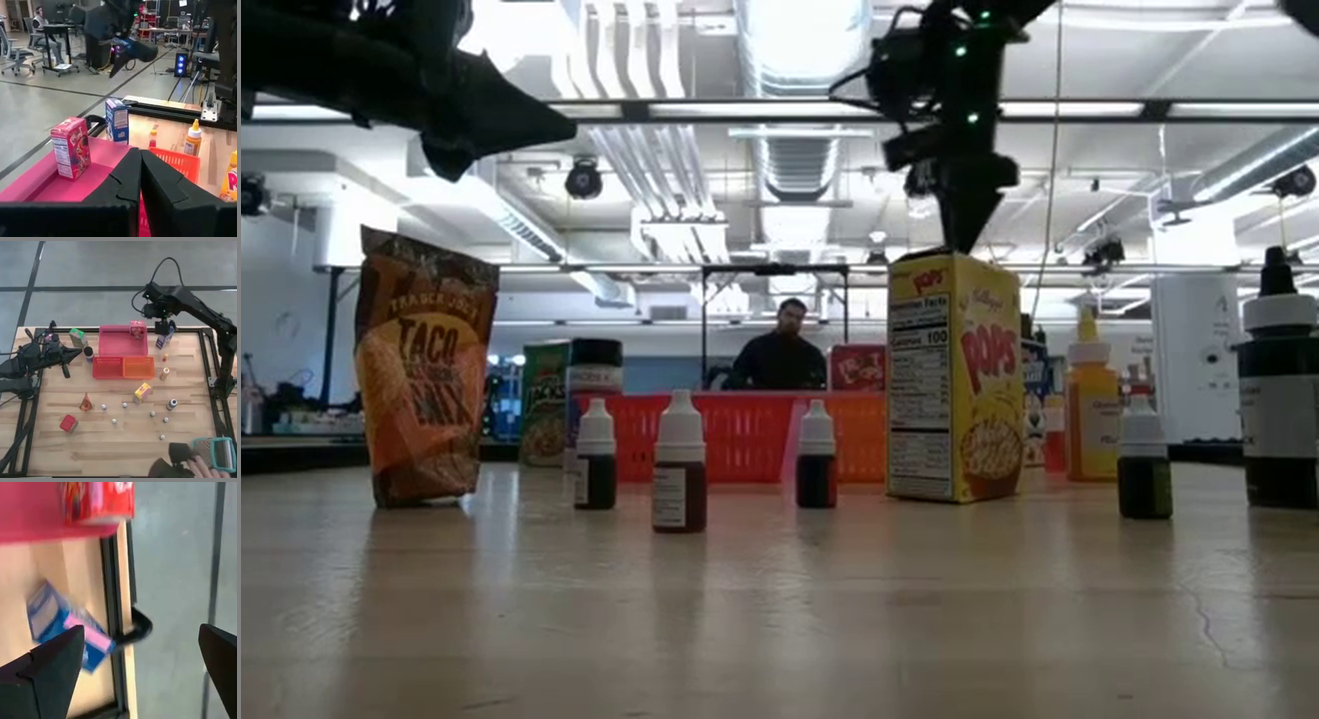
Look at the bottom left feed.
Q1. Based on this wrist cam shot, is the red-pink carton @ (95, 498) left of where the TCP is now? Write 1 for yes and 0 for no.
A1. 1

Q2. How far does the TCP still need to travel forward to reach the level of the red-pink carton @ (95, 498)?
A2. ~8.8 cm

